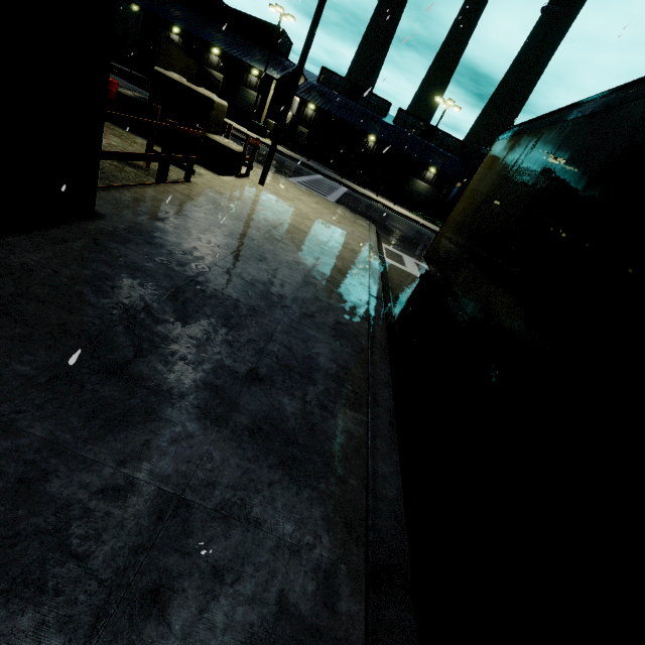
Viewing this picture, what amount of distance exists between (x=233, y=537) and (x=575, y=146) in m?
4.86

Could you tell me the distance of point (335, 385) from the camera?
353 centimetres

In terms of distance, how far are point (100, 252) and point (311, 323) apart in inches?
105

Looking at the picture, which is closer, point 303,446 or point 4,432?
point 4,432

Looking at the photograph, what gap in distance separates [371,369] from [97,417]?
2.89 meters

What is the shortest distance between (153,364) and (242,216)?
17.6 ft

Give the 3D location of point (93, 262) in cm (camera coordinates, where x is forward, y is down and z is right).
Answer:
(349, -65, -248)

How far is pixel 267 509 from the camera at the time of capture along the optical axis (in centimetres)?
211

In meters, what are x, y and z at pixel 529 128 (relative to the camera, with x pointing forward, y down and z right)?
(5.05, -3.04, 3.24)

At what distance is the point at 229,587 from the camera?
1.69m

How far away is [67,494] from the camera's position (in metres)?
1.72

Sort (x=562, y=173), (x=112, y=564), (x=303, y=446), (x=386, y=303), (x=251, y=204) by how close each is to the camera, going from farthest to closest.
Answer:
(x=251, y=204) > (x=386, y=303) > (x=562, y=173) > (x=303, y=446) > (x=112, y=564)

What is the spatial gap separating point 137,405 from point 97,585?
1073 millimetres

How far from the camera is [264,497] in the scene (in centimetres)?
216

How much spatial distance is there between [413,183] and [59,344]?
5085 centimetres

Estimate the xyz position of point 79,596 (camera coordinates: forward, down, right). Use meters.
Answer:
(1.43, 1.22, -1.08)

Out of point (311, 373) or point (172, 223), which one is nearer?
point (311, 373)

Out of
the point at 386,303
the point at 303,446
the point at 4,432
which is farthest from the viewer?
the point at 386,303

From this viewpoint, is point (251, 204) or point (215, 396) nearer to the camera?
point (215, 396)

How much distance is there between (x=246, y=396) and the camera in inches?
112

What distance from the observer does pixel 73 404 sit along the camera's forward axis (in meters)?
2.12

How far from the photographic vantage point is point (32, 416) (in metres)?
1.96

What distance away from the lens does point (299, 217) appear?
9.75 metres
